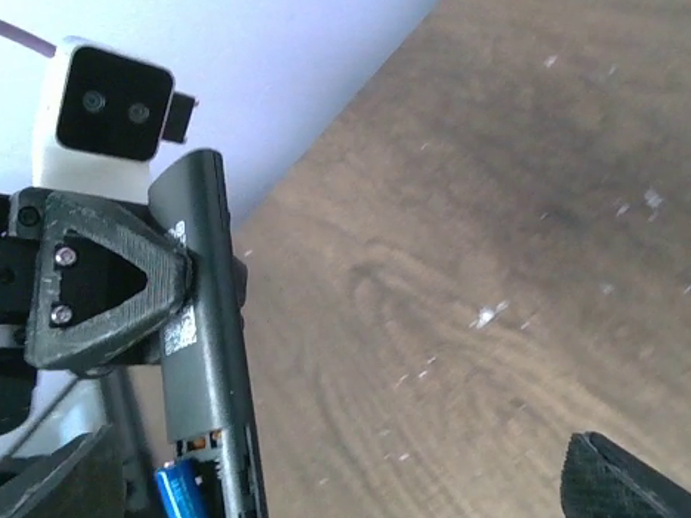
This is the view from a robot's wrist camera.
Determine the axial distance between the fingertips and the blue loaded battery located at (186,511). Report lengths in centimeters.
roughly 4.5 cm

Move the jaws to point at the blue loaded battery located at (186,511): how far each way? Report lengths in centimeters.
left by 5.0 cm, then down by 6.2 cm

